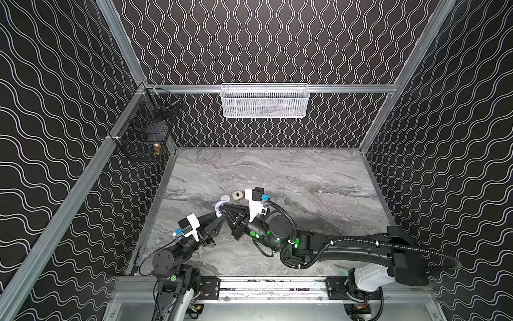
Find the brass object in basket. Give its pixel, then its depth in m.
(156, 146), 0.837 m
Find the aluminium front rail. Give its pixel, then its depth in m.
(234, 290), 0.767 m
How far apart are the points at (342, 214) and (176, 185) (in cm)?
85.8
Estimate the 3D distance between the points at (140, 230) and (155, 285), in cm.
45.5
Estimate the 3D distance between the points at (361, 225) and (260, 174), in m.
0.555
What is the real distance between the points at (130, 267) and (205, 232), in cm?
54.2
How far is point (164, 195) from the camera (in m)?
1.023
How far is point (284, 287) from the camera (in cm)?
77.4
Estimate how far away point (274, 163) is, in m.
1.160
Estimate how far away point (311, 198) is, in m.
1.016
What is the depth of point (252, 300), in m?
0.746
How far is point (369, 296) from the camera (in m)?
0.739
